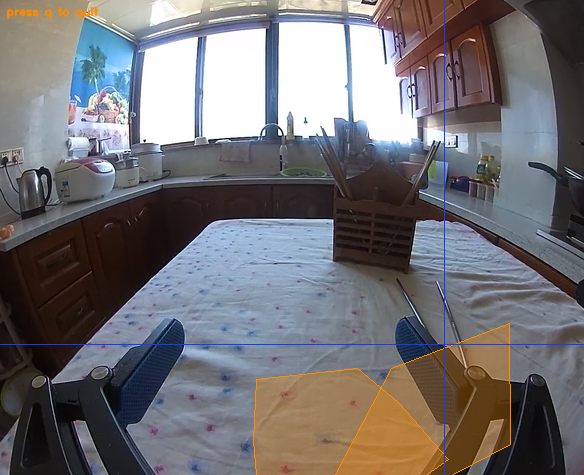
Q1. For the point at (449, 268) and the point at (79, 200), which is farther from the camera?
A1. The point at (79, 200).

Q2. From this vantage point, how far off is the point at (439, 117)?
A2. 136.7 cm.

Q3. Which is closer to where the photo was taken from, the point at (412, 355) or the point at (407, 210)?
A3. The point at (412, 355).

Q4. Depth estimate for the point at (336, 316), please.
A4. 29.8 cm.

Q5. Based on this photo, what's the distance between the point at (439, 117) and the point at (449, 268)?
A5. 144.0 cm.

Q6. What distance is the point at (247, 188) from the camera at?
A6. 145.7 cm.

